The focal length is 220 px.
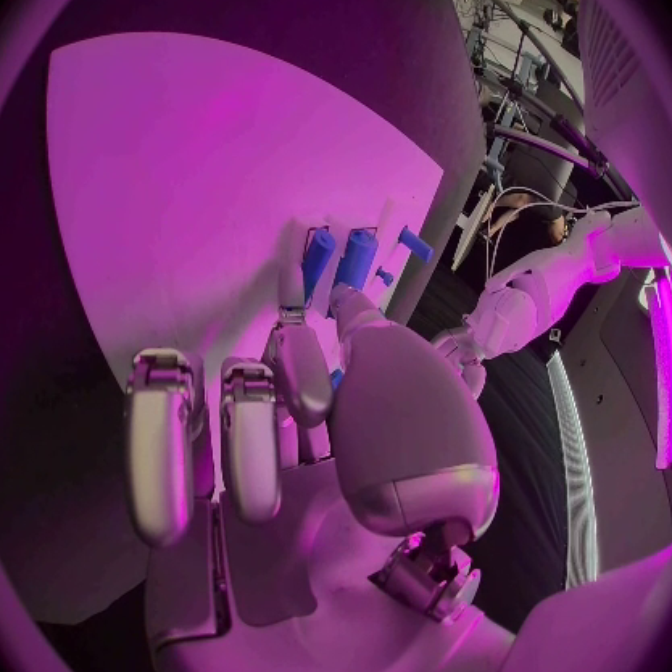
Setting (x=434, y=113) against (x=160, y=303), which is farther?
(x=434, y=113)

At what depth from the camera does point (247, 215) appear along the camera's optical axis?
0.097m

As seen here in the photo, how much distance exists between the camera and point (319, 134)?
10.2cm

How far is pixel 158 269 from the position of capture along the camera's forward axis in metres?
0.073

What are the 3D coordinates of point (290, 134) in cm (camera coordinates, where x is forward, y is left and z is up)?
(9.0, 2.2, 8.2)

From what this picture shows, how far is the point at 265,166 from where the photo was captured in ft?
0.295

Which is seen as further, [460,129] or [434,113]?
[460,129]

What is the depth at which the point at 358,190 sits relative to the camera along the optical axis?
0.507ft

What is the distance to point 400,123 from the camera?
0.487 ft

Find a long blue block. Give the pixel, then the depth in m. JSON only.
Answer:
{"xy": [358, 257], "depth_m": 0.150}

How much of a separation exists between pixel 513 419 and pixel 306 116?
1.928m

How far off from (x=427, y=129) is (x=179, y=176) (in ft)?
0.802

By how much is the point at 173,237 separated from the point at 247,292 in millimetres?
54

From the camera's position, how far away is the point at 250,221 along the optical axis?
100mm

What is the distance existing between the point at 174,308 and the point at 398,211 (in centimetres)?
22.6

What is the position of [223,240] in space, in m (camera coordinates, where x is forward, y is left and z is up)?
(0.094, 0.055, 0.037)

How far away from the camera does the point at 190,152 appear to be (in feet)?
0.200

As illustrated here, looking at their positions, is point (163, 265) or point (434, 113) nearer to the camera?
point (163, 265)
